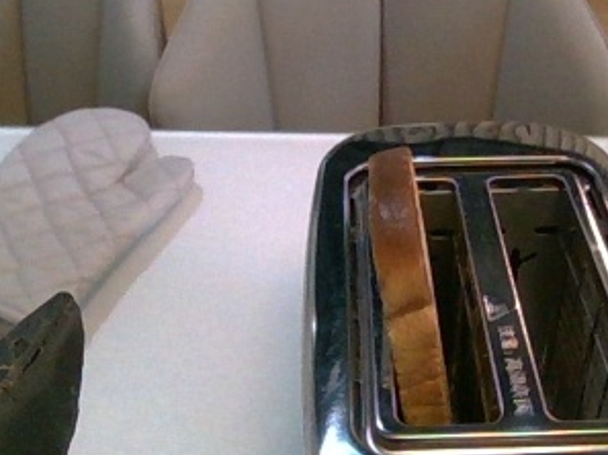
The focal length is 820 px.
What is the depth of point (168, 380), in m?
0.535
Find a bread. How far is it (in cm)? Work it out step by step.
Pixel: (398, 236)
Edges: (380, 292), (430, 284)
Size in pixels = sqrt((430 - 380)**2 + (292 - 284)**2) = 51 px
Actual size ~ 1.9 cm
Depth = focal length * actual size / size in pixels = 820 * 1.9 / 51 = 30.5 cm
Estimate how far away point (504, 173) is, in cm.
39.9
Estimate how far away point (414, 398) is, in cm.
30.7
